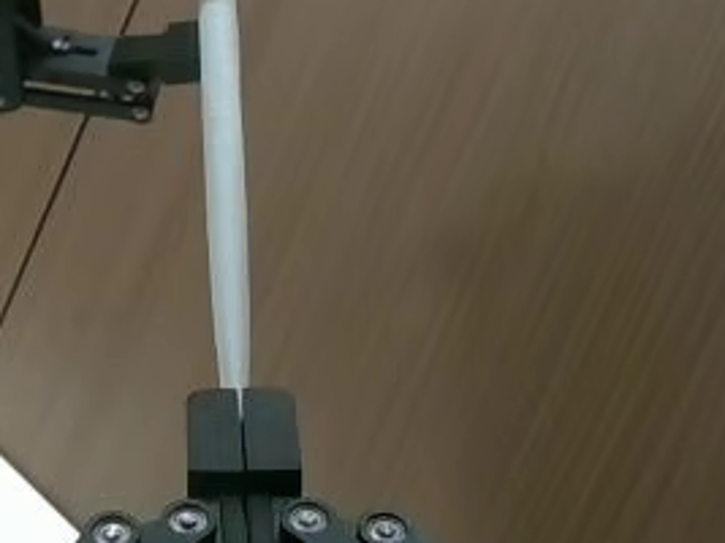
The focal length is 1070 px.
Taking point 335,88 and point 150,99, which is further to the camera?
point 335,88

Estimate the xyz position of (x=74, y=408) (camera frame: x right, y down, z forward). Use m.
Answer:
(-0.190, 0.091, 0.695)

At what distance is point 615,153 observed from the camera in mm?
517

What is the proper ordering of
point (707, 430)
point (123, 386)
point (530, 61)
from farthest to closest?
point (123, 386), point (530, 61), point (707, 430)

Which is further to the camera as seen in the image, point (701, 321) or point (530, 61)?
point (530, 61)

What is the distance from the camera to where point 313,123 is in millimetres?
619

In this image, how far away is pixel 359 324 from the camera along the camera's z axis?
0.580 meters

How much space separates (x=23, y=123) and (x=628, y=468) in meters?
0.496

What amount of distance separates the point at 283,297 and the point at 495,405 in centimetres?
14.1

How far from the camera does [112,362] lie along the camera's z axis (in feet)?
2.232

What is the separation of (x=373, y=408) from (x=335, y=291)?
0.067m

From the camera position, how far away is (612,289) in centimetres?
50.8

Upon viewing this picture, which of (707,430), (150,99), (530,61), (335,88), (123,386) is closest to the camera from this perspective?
(150,99)

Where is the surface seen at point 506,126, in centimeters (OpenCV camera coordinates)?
(7.0, -7.3, 54.9)

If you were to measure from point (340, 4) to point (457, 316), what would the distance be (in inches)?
7.88

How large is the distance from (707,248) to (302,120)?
0.238m

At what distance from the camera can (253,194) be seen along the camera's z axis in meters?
0.634

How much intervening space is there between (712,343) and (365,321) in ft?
0.568

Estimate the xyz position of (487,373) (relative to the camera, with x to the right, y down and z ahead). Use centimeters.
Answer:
(5.7, 4.8, 53.6)

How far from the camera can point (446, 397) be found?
1.791 feet

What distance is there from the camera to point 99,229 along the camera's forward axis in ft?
2.316

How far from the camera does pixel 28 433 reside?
717 mm
